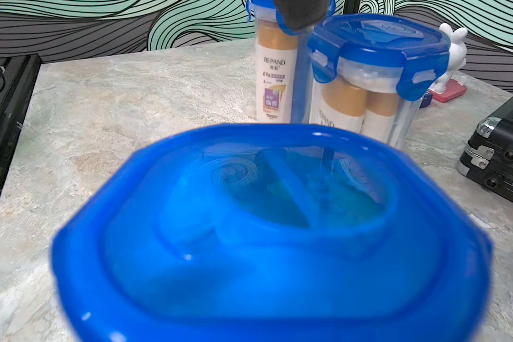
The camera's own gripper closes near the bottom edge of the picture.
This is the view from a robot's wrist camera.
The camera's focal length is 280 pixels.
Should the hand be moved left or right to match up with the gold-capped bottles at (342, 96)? right
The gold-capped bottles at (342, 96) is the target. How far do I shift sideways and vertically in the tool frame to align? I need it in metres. 0.055 right, 0.042 up
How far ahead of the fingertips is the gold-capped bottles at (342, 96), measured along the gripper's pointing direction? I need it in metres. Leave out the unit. 0.131
